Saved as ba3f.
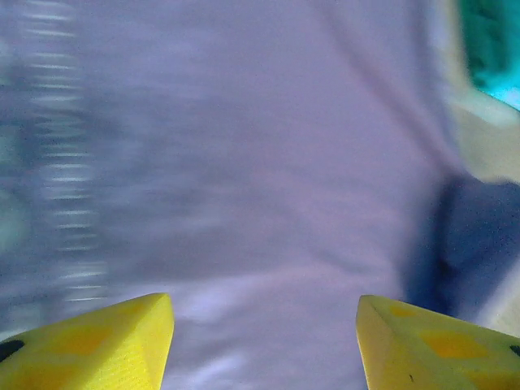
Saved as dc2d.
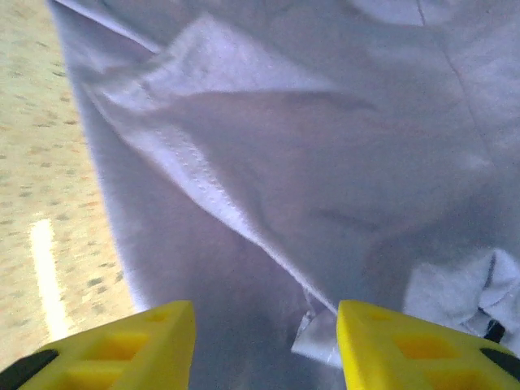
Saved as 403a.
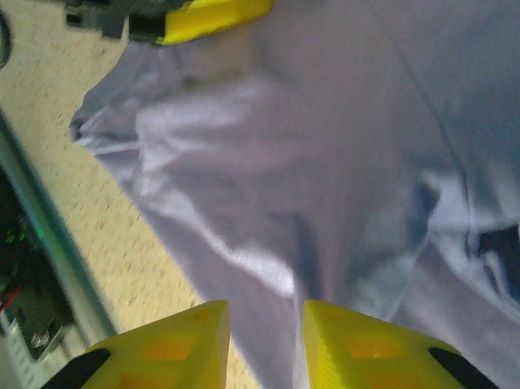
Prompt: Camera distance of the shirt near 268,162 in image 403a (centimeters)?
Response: 17.5 cm.

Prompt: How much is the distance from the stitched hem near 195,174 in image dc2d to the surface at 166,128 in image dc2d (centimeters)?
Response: 2.7 cm.

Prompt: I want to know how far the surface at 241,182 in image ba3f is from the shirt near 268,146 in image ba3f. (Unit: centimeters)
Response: 3.0 cm.

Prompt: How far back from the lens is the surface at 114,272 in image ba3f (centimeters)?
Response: 13.1 cm.

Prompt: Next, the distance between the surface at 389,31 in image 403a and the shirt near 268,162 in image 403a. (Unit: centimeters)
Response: 8.5 cm.

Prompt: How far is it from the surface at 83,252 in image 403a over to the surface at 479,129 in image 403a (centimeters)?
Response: 28.1 cm.

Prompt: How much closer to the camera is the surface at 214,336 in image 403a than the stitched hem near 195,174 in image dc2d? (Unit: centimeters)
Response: 7.1 cm.

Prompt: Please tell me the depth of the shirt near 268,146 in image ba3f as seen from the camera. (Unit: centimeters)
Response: 18.8 cm.

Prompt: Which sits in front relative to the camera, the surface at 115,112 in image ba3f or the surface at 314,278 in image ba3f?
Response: The surface at 115,112 in image ba3f.

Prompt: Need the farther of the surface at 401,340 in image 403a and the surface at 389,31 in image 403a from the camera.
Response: The surface at 389,31 in image 403a.

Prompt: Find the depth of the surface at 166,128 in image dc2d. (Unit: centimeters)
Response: 14.8 cm.

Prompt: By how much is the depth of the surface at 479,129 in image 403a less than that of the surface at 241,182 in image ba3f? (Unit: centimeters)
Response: 4.5 cm.

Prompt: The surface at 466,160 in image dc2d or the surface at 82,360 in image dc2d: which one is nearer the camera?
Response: The surface at 82,360 in image dc2d.

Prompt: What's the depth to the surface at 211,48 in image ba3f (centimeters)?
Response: 17.2 cm.

